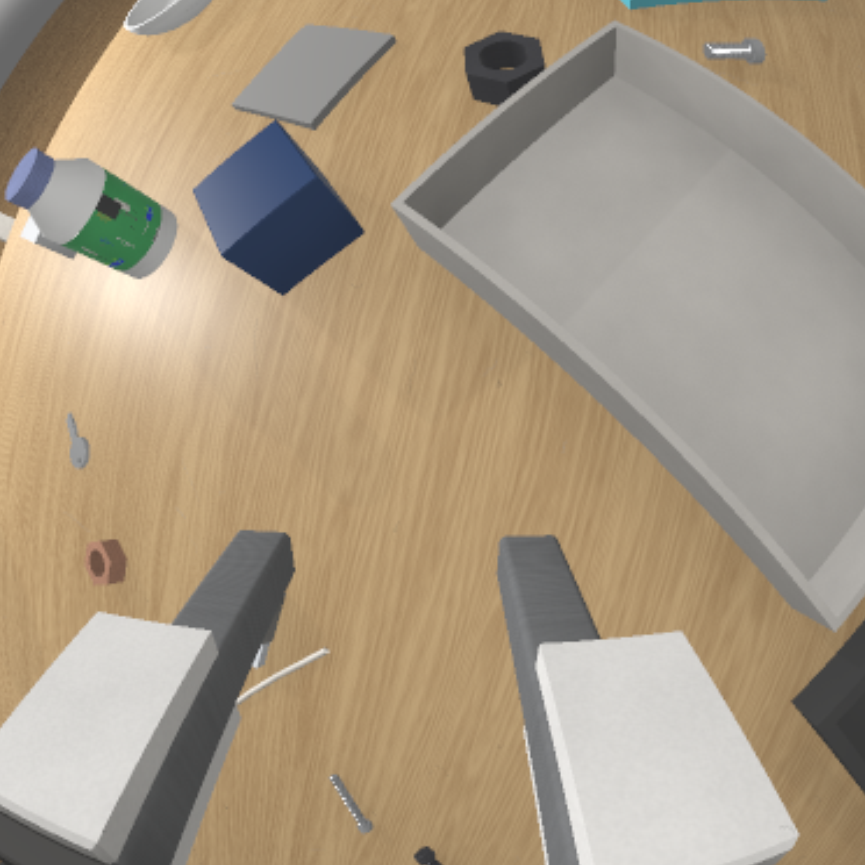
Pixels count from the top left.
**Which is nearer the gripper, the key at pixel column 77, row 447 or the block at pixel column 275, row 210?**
The block is nearest.

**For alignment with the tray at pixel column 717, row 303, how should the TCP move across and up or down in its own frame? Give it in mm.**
124 millimeters right and 62 millimeters up in the tool frame.

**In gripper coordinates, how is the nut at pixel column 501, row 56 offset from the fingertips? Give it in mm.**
Roughly 43 millimeters right, 191 millimeters up and 148 millimeters forward.

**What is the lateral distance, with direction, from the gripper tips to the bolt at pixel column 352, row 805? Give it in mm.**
32 millimeters left, roughly.

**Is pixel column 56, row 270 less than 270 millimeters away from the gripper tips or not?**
no

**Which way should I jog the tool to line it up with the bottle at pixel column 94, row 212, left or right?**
Pretty sure it's left.

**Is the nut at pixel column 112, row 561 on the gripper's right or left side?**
Hmm, left.

